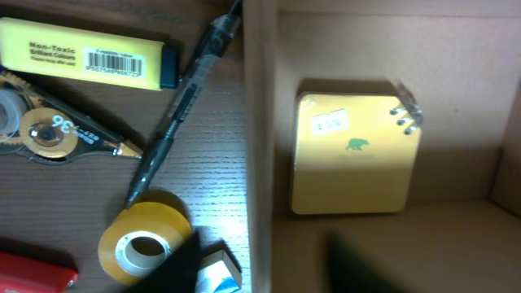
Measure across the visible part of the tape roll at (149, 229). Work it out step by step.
Actual span ≈ 5.7 cm
Edges: (107, 272), (171, 207)
Apparent span = sqrt((171 - 107)^2 + (272 - 207)^2) = 91 px
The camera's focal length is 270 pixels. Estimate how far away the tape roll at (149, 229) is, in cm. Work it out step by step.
Distance = focal length * actual span / apparent span = 270 * 5.7 / 91 = 16.9 cm
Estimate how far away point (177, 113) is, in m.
0.152
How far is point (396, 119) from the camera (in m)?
0.159
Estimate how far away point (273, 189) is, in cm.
17.7
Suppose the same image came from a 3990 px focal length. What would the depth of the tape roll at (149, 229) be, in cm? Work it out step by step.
Distance = focal length * actual span / apparent span = 3990 * 5.7 / 91 = 249.9 cm
